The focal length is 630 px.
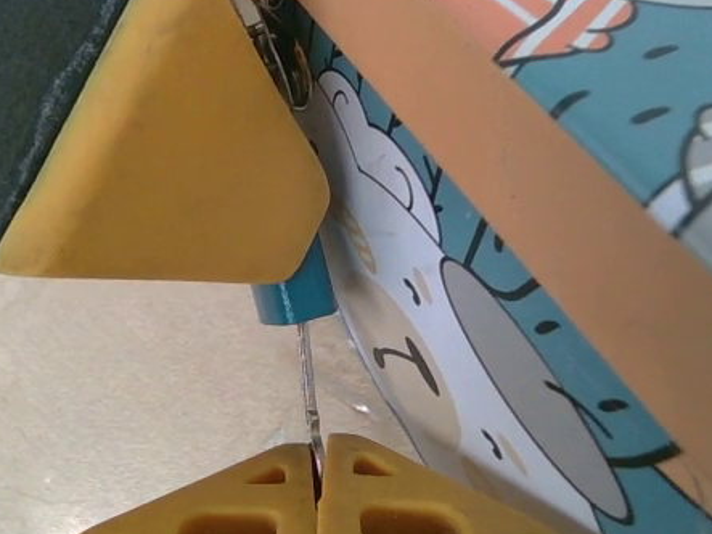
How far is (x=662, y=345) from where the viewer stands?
4.4 centimetres

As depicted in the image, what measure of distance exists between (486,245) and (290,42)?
0.04m

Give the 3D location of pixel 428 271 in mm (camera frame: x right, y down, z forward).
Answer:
(8, 0, 74)

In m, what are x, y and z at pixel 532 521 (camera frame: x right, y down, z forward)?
(0.019, 0.028, 0.071)

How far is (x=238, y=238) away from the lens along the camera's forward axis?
7.3 centimetres

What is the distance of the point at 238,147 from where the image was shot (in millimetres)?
68

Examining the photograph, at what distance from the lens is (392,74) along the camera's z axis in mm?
59

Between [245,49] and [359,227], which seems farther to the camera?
[359,227]

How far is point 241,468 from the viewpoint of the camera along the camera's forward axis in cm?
8.2

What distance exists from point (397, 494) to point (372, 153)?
40mm

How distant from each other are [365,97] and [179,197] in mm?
23

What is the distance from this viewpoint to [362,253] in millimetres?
92

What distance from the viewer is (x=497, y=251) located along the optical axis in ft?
0.20

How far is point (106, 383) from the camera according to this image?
0.18 metres

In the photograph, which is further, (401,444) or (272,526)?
(401,444)

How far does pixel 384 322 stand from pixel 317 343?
76mm

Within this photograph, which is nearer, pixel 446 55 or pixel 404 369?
pixel 446 55

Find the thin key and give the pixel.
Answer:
(309, 383)
